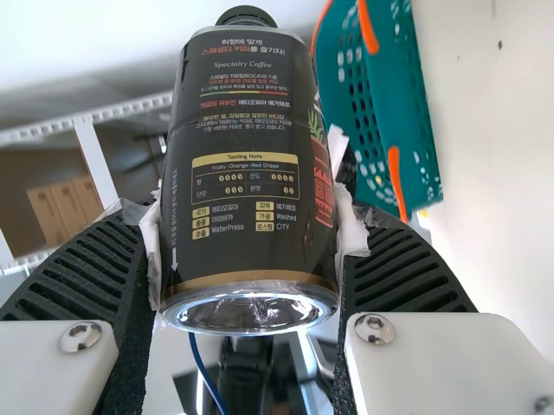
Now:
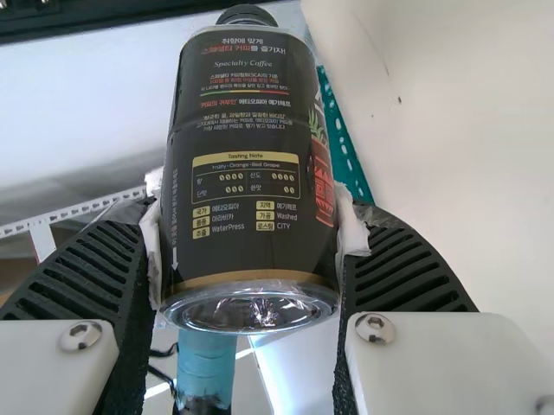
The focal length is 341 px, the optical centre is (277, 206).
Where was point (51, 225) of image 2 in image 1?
[94, 124]
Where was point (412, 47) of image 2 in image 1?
out of view
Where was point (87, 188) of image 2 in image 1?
[126, 85]
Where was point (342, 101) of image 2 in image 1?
[422, 30]
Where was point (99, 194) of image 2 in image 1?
[136, 91]
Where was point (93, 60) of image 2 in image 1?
out of view
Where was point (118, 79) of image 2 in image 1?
out of view
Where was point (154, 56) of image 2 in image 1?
out of view
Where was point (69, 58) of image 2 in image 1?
out of view
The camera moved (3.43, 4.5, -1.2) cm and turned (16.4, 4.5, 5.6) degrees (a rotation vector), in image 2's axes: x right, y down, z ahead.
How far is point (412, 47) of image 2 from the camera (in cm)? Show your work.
Match in image 1: out of view, so can't triangulate
Depth ≈ 32.3 cm
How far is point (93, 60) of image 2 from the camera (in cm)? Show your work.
Match in image 1: out of view, so can't triangulate
Depth ≈ 55.3 cm
